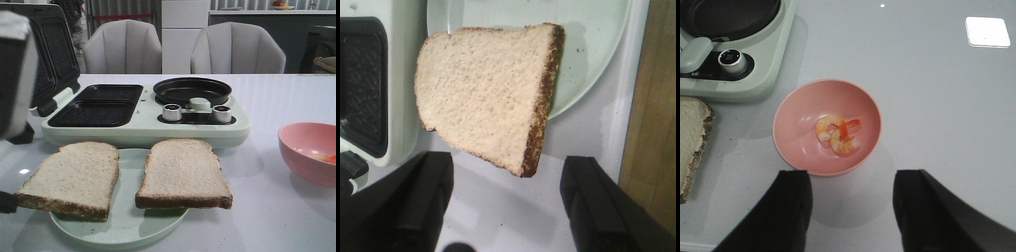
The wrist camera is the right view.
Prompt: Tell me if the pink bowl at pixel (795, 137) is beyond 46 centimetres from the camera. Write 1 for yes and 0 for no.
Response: 0

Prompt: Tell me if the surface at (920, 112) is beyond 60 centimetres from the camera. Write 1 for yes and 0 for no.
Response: 0

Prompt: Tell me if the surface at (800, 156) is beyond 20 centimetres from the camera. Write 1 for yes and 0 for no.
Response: 1

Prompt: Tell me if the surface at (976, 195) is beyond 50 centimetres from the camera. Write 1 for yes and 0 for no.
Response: 0

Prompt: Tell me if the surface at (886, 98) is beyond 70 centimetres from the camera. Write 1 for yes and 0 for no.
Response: 0

